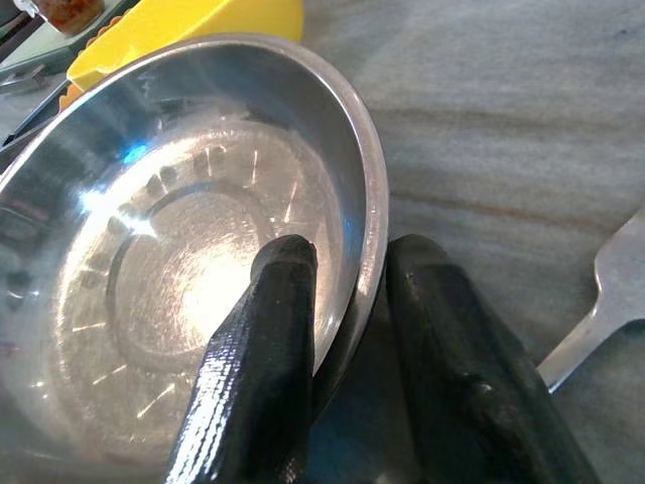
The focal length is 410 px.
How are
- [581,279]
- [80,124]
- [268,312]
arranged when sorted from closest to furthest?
[268,312], [581,279], [80,124]

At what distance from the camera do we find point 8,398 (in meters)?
0.142

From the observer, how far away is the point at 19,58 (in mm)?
504

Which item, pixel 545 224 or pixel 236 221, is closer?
pixel 545 224

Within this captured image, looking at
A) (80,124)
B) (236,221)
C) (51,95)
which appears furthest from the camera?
(51,95)

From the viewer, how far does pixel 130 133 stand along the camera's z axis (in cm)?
18.5

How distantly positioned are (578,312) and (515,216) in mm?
31

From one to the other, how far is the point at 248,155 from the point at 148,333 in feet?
0.264

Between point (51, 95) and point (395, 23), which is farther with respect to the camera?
point (51, 95)

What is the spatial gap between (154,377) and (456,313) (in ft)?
0.365

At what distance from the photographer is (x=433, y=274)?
0.259 feet

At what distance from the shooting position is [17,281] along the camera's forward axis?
0.546 ft

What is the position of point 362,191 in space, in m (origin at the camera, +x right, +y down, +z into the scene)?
(0.012, -0.013, 0.115)

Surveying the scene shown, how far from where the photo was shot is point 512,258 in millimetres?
103

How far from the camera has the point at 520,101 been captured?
132 mm

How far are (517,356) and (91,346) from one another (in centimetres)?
15.4

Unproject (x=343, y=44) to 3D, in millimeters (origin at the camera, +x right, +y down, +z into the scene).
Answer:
(11, -93, 197)

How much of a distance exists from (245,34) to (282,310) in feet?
0.388

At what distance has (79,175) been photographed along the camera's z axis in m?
0.184

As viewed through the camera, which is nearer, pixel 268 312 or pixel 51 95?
pixel 268 312

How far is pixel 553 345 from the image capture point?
0.287 ft

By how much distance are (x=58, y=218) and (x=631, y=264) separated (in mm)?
209

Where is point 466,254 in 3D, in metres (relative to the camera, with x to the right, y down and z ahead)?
(0.040, 0.005, 0.109)
